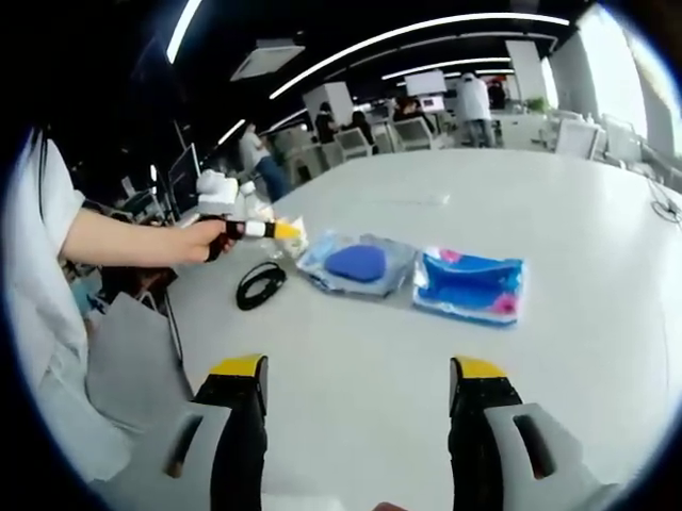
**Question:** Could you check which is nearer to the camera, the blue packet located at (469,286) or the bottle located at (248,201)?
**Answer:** The blue packet.

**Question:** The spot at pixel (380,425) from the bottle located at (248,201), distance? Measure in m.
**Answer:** 0.446 metres.

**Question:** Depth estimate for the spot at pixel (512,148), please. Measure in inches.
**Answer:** 83.6 inches.

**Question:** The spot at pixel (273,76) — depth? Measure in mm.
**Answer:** 3281 millimetres.

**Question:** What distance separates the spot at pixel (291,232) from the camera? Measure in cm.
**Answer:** 36.4 centimetres.

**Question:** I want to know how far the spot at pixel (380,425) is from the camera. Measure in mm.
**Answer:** 162 millimetres.

